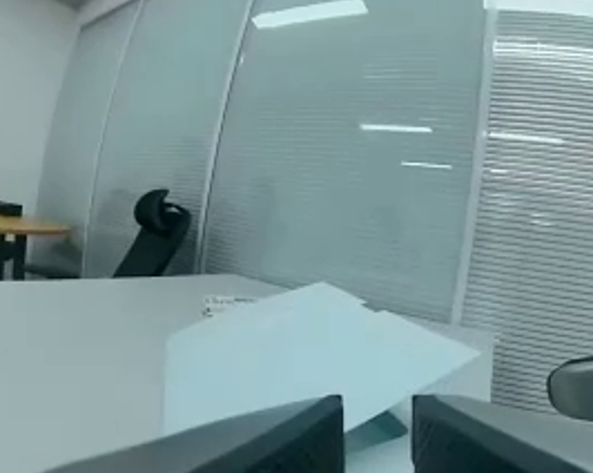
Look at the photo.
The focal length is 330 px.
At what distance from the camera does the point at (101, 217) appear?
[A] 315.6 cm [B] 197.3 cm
B

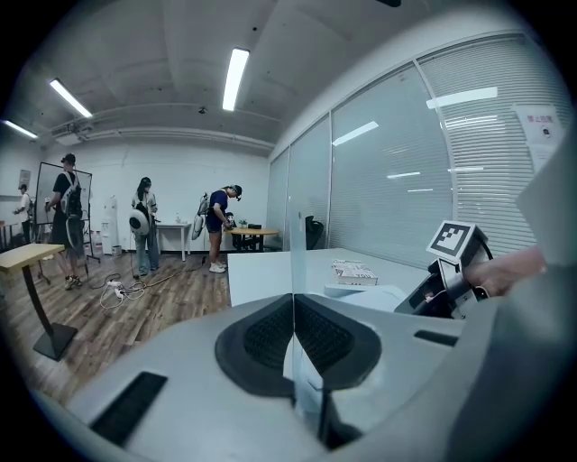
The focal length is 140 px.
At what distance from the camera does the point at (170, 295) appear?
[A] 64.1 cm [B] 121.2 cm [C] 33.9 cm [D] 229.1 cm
B

